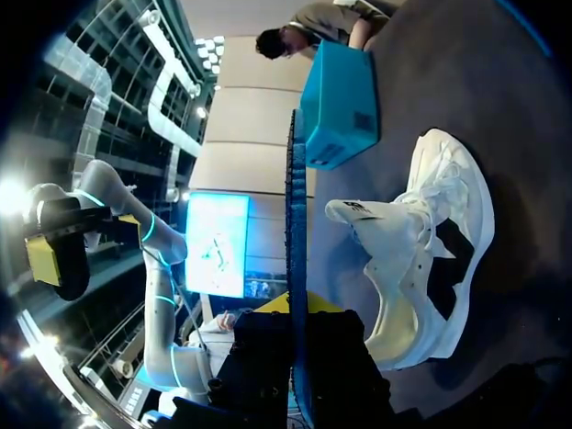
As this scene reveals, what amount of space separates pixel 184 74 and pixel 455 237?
6.607 meters

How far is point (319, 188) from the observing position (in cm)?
86.6

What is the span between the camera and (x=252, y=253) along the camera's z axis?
80.94 inches

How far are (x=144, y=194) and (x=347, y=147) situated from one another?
5.802 metres

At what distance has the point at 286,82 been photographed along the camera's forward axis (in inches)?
83.00

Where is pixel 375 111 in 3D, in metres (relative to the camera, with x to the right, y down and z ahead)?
(0.201, -0.241, 0.368)

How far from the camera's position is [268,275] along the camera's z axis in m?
2.151

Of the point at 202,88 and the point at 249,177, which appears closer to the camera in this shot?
the point at 249,177

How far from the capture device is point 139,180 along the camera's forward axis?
4091mm

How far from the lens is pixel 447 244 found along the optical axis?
0.131 metres

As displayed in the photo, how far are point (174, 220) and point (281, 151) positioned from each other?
5.077m

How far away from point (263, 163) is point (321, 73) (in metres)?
1.785

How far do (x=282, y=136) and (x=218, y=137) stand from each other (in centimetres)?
77.2

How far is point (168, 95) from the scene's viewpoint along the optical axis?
403.0 cm

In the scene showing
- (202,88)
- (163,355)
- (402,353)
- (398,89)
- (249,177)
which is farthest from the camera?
(202,88)

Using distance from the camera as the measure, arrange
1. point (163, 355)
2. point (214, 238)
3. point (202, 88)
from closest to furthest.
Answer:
1. point (163, 355)
2. point (214, 238)
3. point (202, 88)

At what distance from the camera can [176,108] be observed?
459.7cm

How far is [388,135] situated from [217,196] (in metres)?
1.737

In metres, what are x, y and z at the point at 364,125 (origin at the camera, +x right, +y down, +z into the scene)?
(0.169, -0.197, 0.366)

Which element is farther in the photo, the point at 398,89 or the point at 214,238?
the point at 214,238

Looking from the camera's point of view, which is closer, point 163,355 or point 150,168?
point 163,355

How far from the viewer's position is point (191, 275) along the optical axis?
5.866ft

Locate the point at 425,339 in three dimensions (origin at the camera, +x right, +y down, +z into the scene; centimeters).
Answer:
(13.1, 11.9, 11.9)
